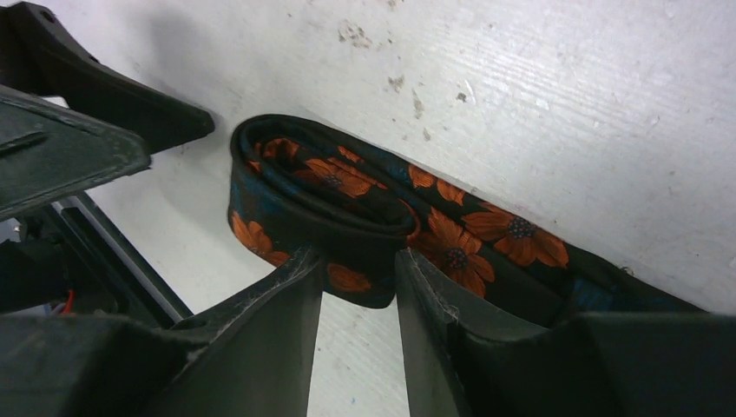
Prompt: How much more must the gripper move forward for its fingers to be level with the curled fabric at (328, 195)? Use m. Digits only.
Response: 0.040

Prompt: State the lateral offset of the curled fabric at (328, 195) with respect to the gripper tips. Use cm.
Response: left: 1.5

